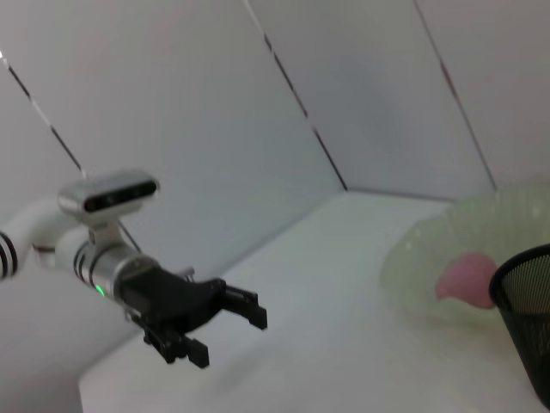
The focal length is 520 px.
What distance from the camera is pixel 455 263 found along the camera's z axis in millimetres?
537

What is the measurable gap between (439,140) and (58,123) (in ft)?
1.929

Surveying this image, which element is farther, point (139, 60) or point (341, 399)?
point (139, 60)

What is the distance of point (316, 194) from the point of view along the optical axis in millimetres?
1036

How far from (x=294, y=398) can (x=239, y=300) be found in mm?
131

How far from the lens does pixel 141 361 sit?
0.808m

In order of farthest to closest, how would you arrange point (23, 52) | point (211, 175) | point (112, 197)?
point (211, 175), point (23, 52), point (112, 197)

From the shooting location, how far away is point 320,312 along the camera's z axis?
0.682 metres

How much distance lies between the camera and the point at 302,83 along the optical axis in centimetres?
94.2

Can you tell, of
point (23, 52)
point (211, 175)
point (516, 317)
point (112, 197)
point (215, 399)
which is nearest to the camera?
point (516, 317)

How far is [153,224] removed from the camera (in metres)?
0.922

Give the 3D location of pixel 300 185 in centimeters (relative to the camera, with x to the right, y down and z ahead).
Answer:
(3.9, -4.4, 102.0)

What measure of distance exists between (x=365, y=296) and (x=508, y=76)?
305mm

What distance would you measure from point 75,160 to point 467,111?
606mm

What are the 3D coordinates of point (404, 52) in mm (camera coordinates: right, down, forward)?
(161, -202, 681)

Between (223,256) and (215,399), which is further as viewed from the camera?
(223,256)

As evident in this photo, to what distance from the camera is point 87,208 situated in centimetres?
50.7

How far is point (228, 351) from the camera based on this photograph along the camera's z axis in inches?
27.85

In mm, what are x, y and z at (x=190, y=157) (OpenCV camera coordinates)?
(-162, -91, 931)

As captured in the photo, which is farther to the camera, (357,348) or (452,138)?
(452,138)

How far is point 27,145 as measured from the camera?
82.4 cm

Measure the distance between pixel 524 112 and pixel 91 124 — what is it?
2.109 ft

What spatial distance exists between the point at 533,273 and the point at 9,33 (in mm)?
785
